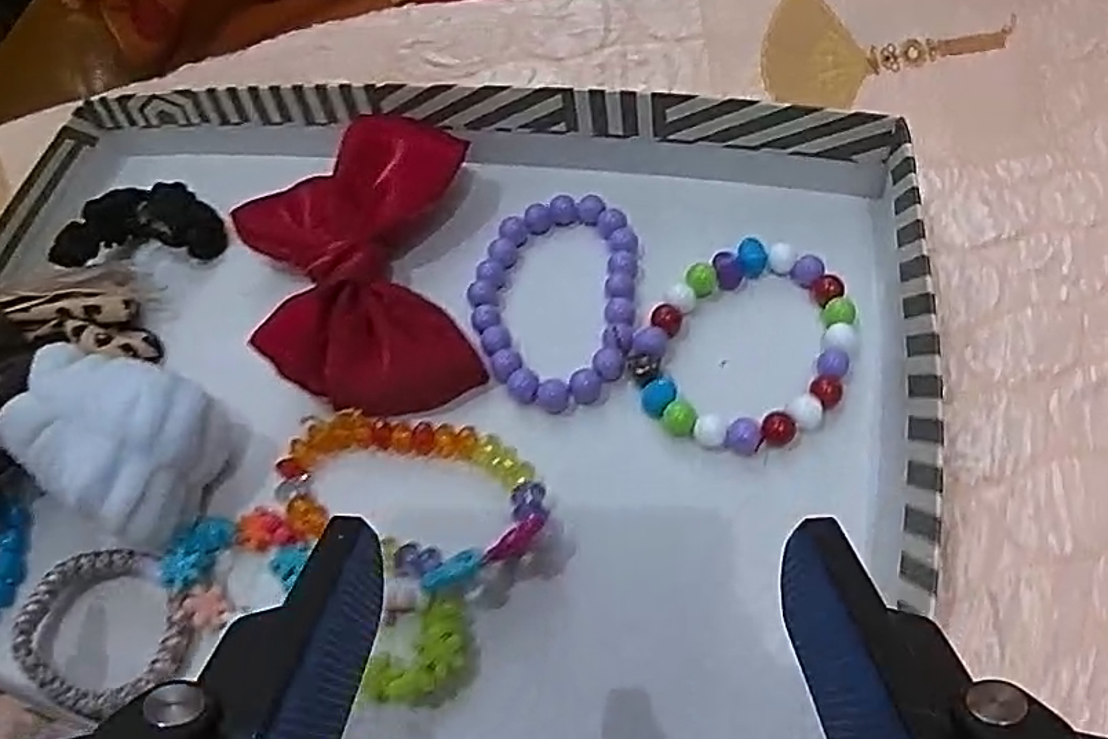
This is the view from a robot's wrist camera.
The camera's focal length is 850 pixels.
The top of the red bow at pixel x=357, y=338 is 2.7 centimetres above the table.
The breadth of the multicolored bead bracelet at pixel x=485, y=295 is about 5.1 centimetres.
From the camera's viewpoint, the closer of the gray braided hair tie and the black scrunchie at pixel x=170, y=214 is the gray braided hair tie.
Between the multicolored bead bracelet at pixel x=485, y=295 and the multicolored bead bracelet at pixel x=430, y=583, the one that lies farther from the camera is the multicolored bead bracelet at pixel x=485, y=295.
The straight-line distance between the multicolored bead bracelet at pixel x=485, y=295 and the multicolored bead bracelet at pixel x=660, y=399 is 6.5 centimetres.
